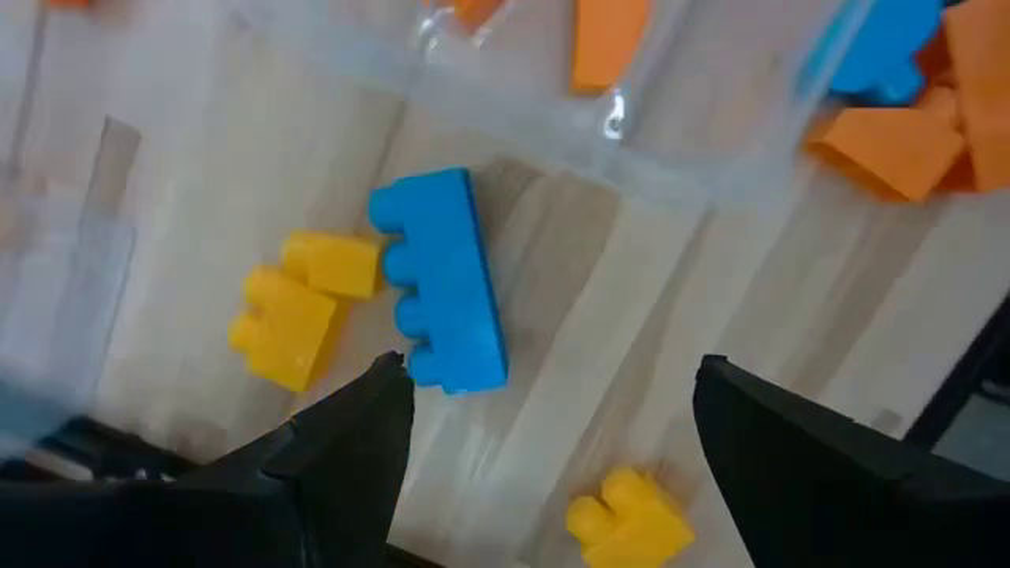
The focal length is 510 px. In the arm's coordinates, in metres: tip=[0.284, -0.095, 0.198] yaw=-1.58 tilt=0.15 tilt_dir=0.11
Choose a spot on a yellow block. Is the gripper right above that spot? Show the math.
Yellow block: at (332, 261)
Where the gripper would land: (534, 253)
Offset right in the image ≈ -0.114 m
Offset up in the image ≈ 0.001 m
Image right, in the arm's axes = (cos(yaw), sin(yaw)) = (cos(-1.58), sin(-1.58)) = (-0.009, -1.000)
Image up, in the arm's axes = (-sin(yaw), cos(yaw)) = (1.000, -0.009)
Move = offset right · image right + offset up · image up = -0.114 · (-0.009, -1.000) + 0.001 · (1.000, -0.009) = (0.002, 0.114) m
New position = tip + move = (0.284, -0.095) + (0.002, 0.114) = (0.286, 0.019) m
Length of the move = √(0.002² + 0.114²) = 0.114 m
Lined up (within 0.02 m)? 0.114 ≥ 0.02, so no
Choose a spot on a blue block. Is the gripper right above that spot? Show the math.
Blue block: at (422, 210)
Where the gripper would land: (534, 253)
Offset right in the image ≈ -0.061 m
Offset up in the image ≈ 0.028 m
Image right, in the arm's axes = (cos(yaw), sin(yaw)) = (cos(-1.58), sin(-1.58)) = (-0.009, -1.000)
Image up, in the arm's axes = (-sin(yaw), cos(yaw)) = (1.000, -0.009)
Move = offset right · image right + offset up · image up = -0.061 · (-0.009, -1.000) + 0.028 · (1.000, -0.009) = (0.029, 0.061) m
New position = tip + move = (0.284, -0.095) + (0.029, 0.061) = (0.313, -0.034) m
Length of the move = √(0.029² + 0.061²) = 0.068 m
Lined up (within 0.02 m)? 0.068 ≥ 0.02, so no
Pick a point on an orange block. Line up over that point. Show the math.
Orange block: at (602, 57)
Where the gripper would land: (534, 253)
Offset right in the image ≈ 0.033 m
Offset up in the image ≈ 0.104 m
Image right, in the arm's axes = (cos(yaw), sin(yaw)) = (cos(-1.58), sin(-1.58)) = (-0.009, -1.000)
Image up, in the arm's axes = (-sin(yaw), cos(yaw)) = (1.000, -0.009)
Move = offset right · image right + offset up · image up = 0.033 · (-0.009, -1.000) + 0.104 · (1.000, -0.009) = (0.104, -0.034) m
New position = tip + move = (0.284, -0.095) + (0.104, -0.034) = (0.388, -0.129) m
Length of the move = √(0.104² + (-0.034)²) = 0.109 m
Lined up before moving (within 0.02 m)? 0.109 ≥ 0.02, so no
